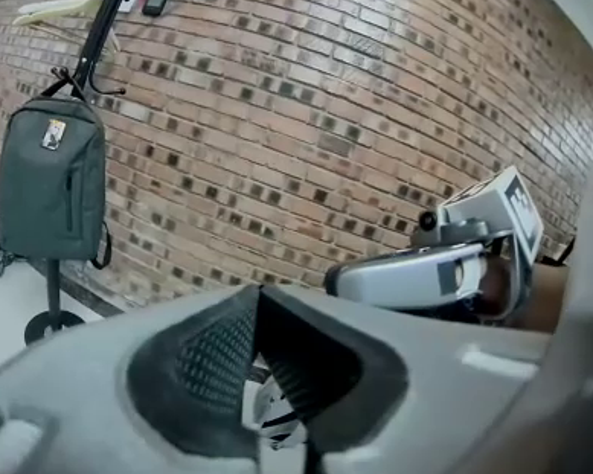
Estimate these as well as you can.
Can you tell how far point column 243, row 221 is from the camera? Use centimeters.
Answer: 80.6 centimetres
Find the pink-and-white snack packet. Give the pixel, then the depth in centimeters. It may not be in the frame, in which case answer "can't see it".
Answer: can't see it
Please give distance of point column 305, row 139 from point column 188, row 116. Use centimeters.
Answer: 41.7 centimetres
